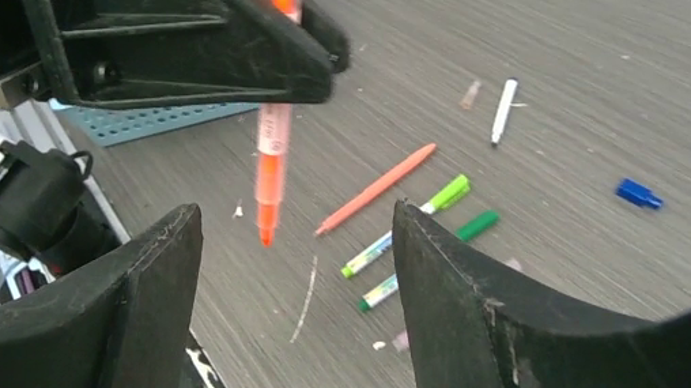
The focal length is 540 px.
From the light green pen @ (453,192), the spot where the blue cap @ (629,189) is lies, in the camera's frame, 13.4 cm right, 0.5 cm up and 3.9 cm back.
Which way the white pen @ (505,104) moves to reach the blue cap @ (629,189), left or right in the image: right.
the on-screen vertical direction for getting the light green pen @ (453,192) to the white pen @ (505,104) is up
